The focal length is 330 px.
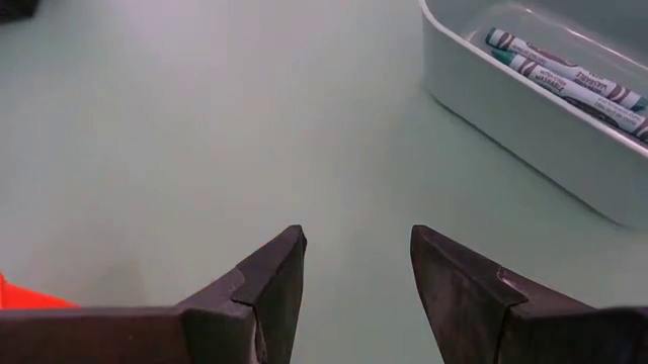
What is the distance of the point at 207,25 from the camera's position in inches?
9.45

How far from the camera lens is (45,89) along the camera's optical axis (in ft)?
0.785

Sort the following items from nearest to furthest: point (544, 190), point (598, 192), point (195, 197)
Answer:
point (598, 192) < point (544, 190) < point (195, 197)

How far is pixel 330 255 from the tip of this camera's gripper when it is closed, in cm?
5.9

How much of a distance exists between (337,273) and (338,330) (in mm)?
26

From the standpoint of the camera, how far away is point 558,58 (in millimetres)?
177

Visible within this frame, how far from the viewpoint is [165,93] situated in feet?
0.726

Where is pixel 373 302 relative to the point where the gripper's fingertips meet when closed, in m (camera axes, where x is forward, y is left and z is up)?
(0.045, -0.012, -0.037)

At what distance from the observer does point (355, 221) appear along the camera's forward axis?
170 millimetres

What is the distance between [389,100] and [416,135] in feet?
0.093

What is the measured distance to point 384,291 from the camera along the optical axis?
15.6 cm

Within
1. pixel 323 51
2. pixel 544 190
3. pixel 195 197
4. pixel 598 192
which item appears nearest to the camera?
pixel 598 192

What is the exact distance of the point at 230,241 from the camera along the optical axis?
176 mm

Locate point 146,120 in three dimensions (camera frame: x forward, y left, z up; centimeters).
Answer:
(21.5, 11.9, 4.2)

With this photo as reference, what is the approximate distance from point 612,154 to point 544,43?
4.05 inches

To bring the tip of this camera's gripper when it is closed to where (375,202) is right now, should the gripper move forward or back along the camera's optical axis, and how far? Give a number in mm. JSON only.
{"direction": "forward", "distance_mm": 63}

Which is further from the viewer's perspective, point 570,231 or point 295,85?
point 295,85

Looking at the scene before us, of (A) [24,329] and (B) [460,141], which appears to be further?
(B) [460,141]

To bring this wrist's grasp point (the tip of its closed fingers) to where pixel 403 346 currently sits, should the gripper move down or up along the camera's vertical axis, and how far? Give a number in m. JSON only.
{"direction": "down", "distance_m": 0.053}

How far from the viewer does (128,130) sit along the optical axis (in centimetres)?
21.4

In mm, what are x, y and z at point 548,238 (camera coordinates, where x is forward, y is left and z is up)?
(154, -105, -25)

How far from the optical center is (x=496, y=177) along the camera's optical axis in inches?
6.62

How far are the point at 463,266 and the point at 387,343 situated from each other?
0.295 ft

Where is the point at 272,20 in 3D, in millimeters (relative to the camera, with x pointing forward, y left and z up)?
(233, 39, 117)

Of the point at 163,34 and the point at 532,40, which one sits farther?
the point at 163,34

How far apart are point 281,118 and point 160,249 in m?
0.102

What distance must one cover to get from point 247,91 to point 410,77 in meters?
0.103
